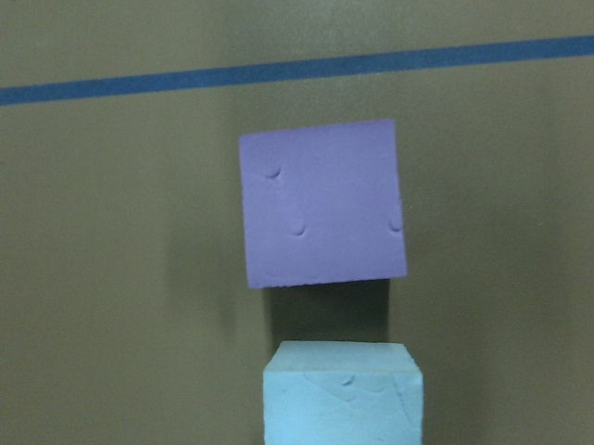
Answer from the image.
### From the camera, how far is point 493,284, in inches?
8.1 in

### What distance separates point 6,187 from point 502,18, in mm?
266 mm

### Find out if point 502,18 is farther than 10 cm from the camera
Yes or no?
Yes

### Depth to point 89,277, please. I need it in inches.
8.6 in

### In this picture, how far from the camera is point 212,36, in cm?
21.9 cm

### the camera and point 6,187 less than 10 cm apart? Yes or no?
No

